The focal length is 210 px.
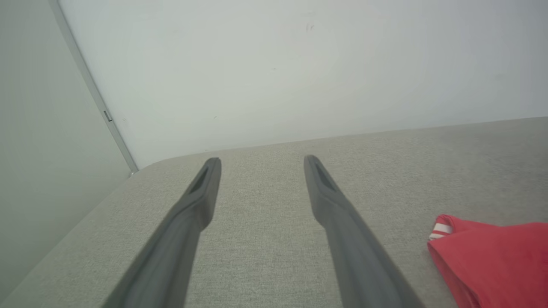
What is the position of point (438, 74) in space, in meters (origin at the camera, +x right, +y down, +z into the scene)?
(0.469, -0.209, 0.579)

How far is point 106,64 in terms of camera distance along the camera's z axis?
61.4 cm

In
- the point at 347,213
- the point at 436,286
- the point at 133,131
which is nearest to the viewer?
the point at 347,213

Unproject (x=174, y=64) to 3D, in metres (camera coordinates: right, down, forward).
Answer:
(-0.290, -0.244, 0.608)

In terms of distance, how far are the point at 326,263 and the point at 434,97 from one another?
2.086 feet

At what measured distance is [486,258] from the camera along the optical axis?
0.546 feet

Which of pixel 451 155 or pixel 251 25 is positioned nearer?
pixel 451 155

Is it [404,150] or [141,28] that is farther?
[141,28]

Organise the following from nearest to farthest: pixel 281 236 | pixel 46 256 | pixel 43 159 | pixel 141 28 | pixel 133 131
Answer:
pixel 281 236, pixel 46 256, pixel 43 159, pixel 141 28, pixel 133 131

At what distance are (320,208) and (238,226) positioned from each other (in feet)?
0.71

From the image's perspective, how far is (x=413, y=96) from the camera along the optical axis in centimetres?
61.0

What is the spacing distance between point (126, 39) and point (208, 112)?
0.30m

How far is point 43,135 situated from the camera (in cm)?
47.7

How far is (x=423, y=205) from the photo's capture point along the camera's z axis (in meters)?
0.26

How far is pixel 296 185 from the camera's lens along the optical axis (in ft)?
1.09

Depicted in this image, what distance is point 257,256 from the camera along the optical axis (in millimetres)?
235

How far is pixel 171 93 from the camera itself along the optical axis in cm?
64.8

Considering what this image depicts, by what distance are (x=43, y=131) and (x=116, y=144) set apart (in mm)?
224

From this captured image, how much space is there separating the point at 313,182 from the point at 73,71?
2.573ft

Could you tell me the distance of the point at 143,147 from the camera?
744mm

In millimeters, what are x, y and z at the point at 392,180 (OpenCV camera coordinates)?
(177, 49, 308)

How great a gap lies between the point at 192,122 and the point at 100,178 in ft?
1.06

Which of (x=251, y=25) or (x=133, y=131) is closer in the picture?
(x=251, y=25)
